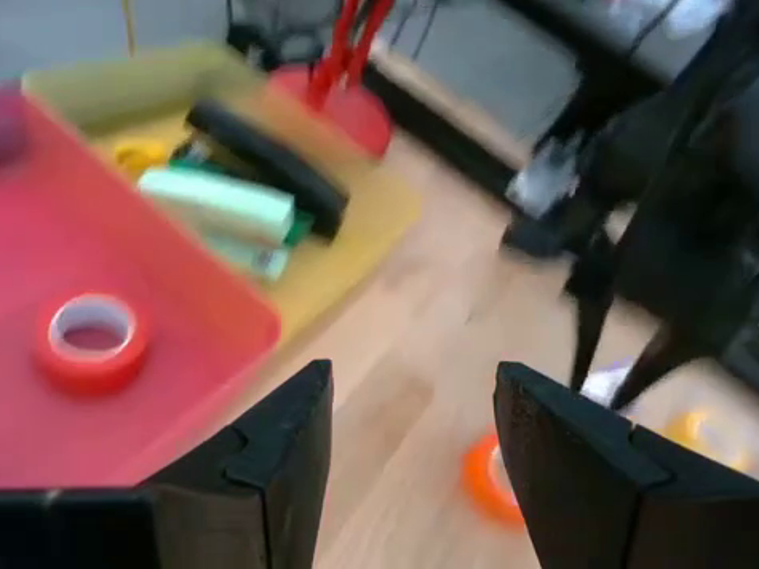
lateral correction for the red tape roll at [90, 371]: Left.
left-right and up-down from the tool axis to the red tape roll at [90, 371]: 160 mm left, then 85 mm down.
